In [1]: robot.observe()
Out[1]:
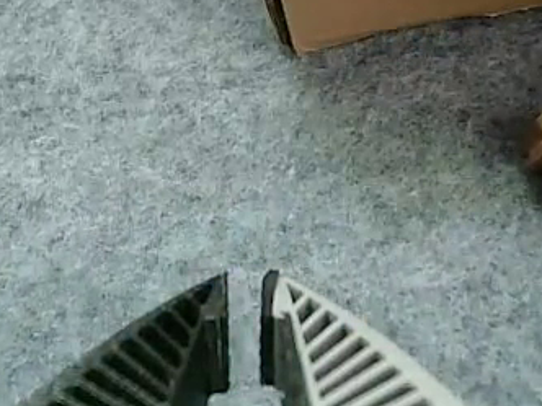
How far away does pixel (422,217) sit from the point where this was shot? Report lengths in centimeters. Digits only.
16.6

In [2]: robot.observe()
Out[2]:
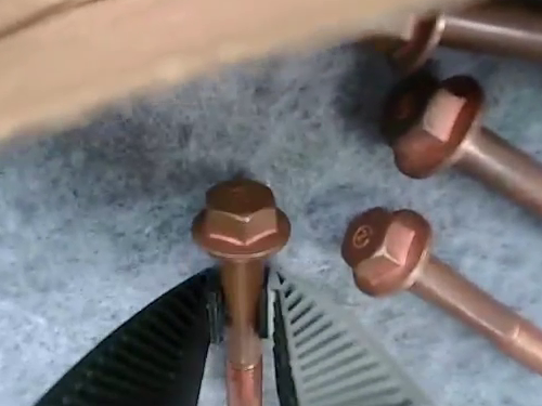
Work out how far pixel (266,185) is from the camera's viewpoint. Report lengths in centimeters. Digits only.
9.3

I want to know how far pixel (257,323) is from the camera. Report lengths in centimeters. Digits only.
11.0

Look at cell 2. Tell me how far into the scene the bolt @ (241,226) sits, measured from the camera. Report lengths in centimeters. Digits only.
8.8

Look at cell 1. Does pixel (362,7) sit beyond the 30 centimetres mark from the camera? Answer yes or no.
No.

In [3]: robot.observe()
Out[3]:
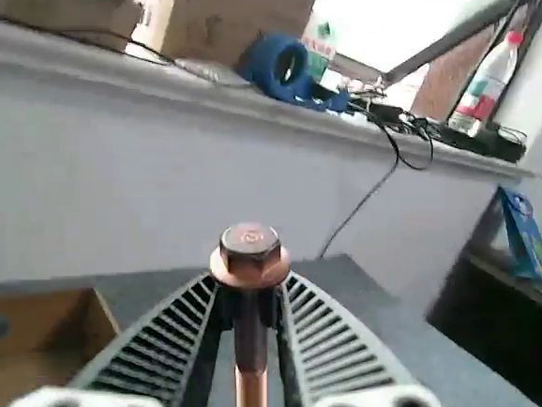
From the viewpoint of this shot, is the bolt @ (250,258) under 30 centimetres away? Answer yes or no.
Yes.

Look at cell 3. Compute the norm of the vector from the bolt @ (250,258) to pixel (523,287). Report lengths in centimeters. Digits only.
135.6

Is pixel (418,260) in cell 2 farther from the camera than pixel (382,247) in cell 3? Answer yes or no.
No.

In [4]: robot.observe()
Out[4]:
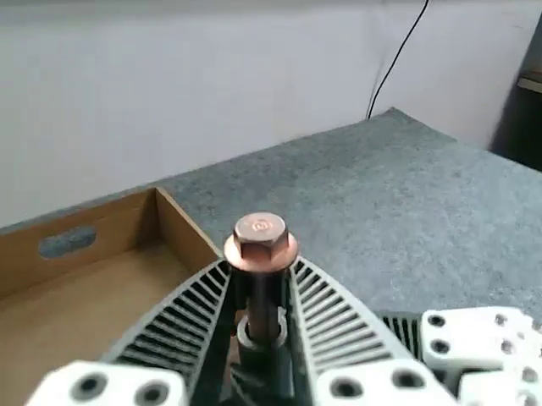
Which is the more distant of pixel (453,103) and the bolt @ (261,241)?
pixel (453,103)

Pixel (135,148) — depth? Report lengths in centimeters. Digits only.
47.8

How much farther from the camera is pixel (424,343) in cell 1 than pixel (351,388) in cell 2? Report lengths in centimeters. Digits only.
7.2

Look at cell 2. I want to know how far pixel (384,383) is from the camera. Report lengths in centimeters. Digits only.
8.5

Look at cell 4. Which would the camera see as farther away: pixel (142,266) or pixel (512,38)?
pixel (512,38)

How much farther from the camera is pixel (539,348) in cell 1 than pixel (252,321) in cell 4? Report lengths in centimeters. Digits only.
3.1

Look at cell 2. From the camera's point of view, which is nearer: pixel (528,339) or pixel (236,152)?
pixel (236,152)

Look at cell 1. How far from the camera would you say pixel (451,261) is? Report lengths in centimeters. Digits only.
16.2

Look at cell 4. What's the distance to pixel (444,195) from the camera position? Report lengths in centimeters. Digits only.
51.2

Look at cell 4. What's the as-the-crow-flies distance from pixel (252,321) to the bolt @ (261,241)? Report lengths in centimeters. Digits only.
3.1

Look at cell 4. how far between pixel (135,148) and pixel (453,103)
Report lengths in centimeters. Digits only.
74.8

